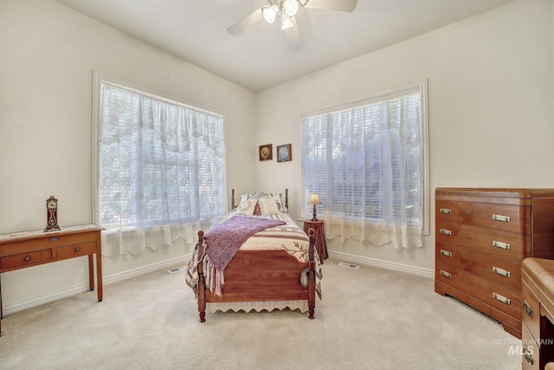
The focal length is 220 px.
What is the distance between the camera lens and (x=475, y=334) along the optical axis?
1.69 meters

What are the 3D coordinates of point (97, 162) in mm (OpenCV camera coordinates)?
(-2031, -255, 2508)

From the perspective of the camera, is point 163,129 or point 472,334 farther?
point 163,129

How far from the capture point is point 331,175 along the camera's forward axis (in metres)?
3.49

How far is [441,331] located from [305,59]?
11.5 feet

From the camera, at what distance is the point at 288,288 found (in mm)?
1949

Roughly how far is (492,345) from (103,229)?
3.40 metres

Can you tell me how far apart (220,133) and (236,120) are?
510 mm

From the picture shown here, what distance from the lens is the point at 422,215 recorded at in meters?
2.81

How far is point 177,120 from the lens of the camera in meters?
3.23

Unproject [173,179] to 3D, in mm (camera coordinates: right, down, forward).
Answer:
(-1472, -74, 3154)

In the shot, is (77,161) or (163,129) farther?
(163,129)

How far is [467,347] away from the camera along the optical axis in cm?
157

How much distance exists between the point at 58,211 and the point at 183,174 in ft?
4.57

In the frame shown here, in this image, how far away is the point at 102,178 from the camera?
8.36 ft

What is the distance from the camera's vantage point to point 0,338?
168 centimetres

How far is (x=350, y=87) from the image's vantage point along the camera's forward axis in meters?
3.35

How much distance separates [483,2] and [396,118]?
51.4 inches

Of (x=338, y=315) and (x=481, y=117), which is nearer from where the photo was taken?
(x=338, y=315)

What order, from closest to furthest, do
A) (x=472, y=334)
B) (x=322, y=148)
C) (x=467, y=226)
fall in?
(x=472, y=334) → (x=467, y=226) → (x=322, y=148)

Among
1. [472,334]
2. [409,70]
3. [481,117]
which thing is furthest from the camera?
[409,70]

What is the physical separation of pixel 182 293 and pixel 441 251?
9.16ft

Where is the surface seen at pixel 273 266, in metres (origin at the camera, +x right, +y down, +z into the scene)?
(-0.03, 0.71, 1.94)
